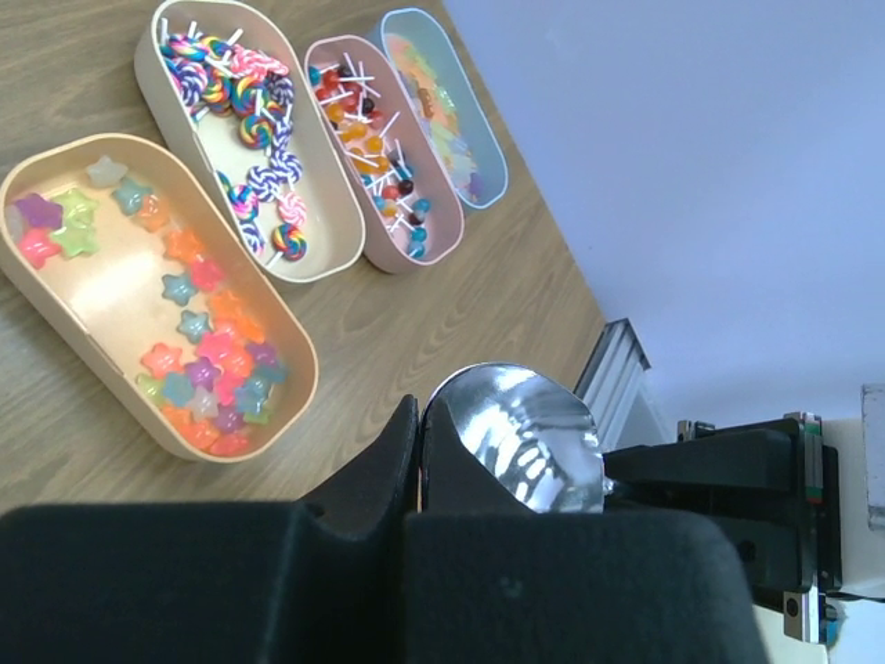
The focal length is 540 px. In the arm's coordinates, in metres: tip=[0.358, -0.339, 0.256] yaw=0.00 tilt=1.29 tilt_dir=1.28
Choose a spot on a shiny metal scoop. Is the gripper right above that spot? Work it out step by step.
Shiny metal scoop: at (520, 422)
Where the gripper would land: (141, 455)
Gap right in the image ~ 0.070 m
Gap up in the image ~ 0.005 m
Image right, in the arm's axes = (cos(yaw), sin(yaw)) = (cos(0.00), sin(0.00)) = (1.000, 0.000)
Image up, in the arm's axes = (-sin(yaw), cos(yaw)) = (0.000, 1.000)
Move = gap right * image right + gap up * image up = 0.070 * (1.000, 0.000) + 0.005 * (0.000, 1.000) = (0.070, 0.005) m
New position = tip + move = (0.358, -0.339) + (0.070, 0.005) = (0.428, -0.334) m
Distance to move = sqrt(0.070**2 + 0.005**2) = 0.070 m
Lined up (within 0.02 m)? 0.070 >= 0.02, so no
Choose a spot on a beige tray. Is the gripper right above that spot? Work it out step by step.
Beige tray: at (100, 298)
Where the gripper would land: (141, 455)
Gap right in the image ~ -0.037 m
Gap up in the image ~ 0.084 m
Image right, in the arm's axes = (cos(yaw), sin(yaw)) = (cos(0.00), sin(0.00)) = (1.000, 0.000)
Image up, in the arm's axes = (-sin(yaw), cos(yaw)) = (0.000, 1.000)
Move = gap right * image right + gap up * image up = -0.037 * (1.000, 0.000) + 0.084 * (0.000, 1.000) = (-0.037, 0.084) m
New position = tip + move = (0.358, -0.339) + (-0.037, 0.084) = (0.321, -0.255) m
Distance to move = sqrt((-0.037)**2 + 0.084**2) = 0.092 m
Lined up (within 0.02 m)? 0.092 >= 0.02, so no
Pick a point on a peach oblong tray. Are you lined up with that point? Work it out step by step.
Peach oblong tray: at (385, 238)
Where the gripper would land: (141, 455)
Gap right in the image ~ 0.138 m
Gap up in the image ~ 0.172 m
Image right, in the arm's axes = (cos(yaw), sin(yaw)) = (cos(0.00), sin(0.00)) = (1.000, 0.000)
Image up, in the arm's axes = (-sin(yaw), cos(yaw)) = (0.000, 1.000)
Move = gap right * image right + gap up * image up = 0.138 * (1.000, 0.000) + 0.172 * (0.000, 1.000) = (0.138, 0.172) m
New position = tip + move = (0.358, -0.339) + (0.138, 0.172) = (0.496, -0.167) m
Distance to move = sqrt(0.138**2 + 0.172**2) = 0.221 m
Lined up (within 0.02 m)? 0.221 >= 0.02, so no
